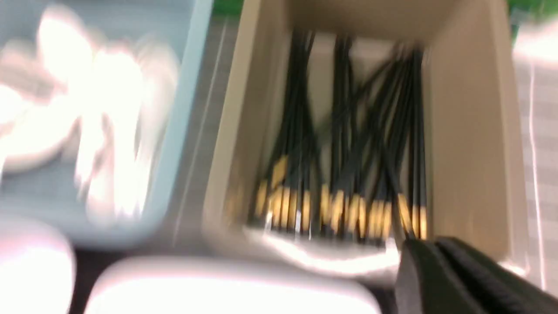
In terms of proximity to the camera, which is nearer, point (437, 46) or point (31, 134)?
point (31, 134)

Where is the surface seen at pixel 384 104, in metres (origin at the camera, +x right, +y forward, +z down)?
(0.099, 0.405, -0.061)

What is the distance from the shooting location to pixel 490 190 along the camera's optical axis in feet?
1.007

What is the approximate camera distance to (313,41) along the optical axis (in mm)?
423

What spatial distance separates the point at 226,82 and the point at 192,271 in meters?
0.188

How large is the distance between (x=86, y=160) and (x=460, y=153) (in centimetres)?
33.2

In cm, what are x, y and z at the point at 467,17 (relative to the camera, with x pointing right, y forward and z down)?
(16.8, 37.2, -13.7)

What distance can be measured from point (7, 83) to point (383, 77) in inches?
14.02

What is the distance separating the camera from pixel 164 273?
33.5cm

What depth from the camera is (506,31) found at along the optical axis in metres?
0.335

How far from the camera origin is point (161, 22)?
423 mm

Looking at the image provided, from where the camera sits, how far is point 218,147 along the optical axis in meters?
0.294

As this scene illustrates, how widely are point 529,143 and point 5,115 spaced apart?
498 mm

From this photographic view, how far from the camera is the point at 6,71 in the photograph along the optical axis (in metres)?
0.348

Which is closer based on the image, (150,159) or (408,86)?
(150,159)

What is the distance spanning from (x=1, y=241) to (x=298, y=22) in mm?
338

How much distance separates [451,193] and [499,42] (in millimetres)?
133

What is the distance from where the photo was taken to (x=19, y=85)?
0.356 meters

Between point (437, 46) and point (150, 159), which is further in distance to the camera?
point (437, 46)

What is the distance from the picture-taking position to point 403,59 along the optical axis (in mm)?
424

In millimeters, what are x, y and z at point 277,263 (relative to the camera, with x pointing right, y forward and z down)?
(-9, 341, 86)
